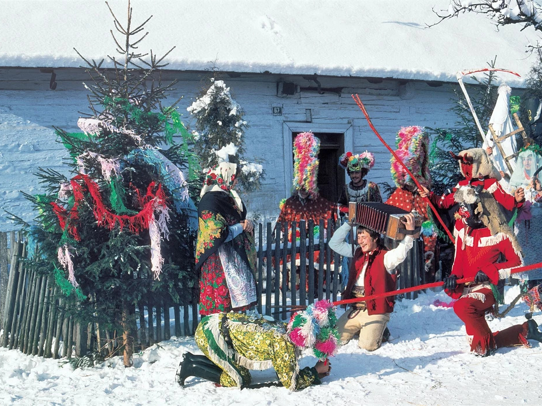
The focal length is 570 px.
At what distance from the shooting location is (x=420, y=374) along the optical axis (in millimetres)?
4485

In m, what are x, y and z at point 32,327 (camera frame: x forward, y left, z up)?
(5.32, 2.23, -1.17)

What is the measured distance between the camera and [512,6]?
1349cm

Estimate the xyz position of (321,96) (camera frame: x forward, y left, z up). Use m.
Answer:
(9.71, -0.87, 1.84)

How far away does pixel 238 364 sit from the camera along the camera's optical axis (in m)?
4.24

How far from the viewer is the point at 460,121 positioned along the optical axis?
1048 centimetres

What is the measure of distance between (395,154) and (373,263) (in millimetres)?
1634

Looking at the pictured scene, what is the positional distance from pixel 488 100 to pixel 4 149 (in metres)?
7.07

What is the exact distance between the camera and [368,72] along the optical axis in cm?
905

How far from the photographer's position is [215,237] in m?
4.80

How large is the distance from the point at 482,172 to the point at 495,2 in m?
4.95

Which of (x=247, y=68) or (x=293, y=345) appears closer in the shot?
(x=293, y=345)

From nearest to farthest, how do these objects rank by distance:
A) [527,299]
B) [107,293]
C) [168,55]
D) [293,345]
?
1. [293,345]
2. [107,293]
3. [527,299]
4. [168,55]

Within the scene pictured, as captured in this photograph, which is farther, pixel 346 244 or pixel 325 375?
pixel 346 244

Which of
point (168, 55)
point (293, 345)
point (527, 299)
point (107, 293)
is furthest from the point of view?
point (168, 55)

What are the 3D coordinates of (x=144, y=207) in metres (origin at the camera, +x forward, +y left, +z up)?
(4.81, 1.07, -0.03)

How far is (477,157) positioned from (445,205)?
0.86 metres

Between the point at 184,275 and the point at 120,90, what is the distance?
1.71 metres

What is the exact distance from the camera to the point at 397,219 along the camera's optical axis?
15.4 ft

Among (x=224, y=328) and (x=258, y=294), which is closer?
(x=224, y=328)

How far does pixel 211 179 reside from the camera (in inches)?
197

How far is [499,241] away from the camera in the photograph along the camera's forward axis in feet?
16.8

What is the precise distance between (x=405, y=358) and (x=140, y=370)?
7.46 ft
